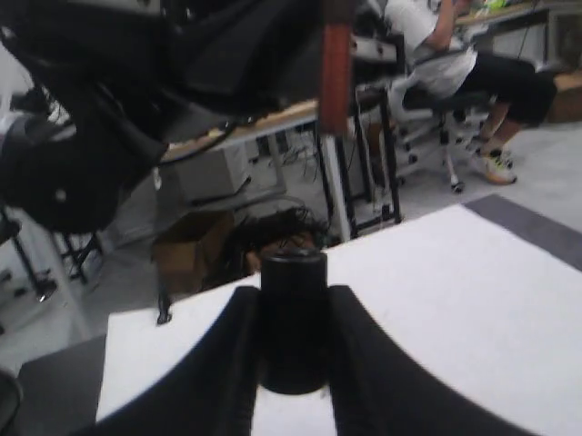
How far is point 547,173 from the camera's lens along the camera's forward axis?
239.7cm

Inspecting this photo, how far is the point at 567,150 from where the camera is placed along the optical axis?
8.499ft

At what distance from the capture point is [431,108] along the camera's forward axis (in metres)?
2.383

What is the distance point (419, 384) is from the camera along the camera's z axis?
0.074m

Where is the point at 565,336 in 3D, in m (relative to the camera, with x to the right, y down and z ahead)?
(0.287, 0.146, 0.471)

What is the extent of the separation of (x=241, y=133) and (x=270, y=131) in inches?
4.61

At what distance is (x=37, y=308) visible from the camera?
2296 millimetres

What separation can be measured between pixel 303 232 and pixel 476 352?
1535 mm

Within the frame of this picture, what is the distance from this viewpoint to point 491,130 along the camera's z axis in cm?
256.1

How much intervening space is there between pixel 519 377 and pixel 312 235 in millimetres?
1562

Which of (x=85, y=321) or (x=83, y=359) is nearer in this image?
(x=83, y=359)

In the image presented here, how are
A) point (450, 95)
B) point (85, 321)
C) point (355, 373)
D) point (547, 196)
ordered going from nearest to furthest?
1. point (355, 373)
2. point (85, 321)
3. point (547, 196)
4. point (450, 95)

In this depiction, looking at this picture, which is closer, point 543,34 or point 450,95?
point 450,95

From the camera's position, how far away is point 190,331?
0.620 metres

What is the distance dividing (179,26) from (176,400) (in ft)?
0.434

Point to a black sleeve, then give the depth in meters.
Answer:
[293, 336], 0.106 meters

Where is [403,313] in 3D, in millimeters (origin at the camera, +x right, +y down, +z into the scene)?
(139, 145, 556)

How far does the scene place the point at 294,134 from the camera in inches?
138.70
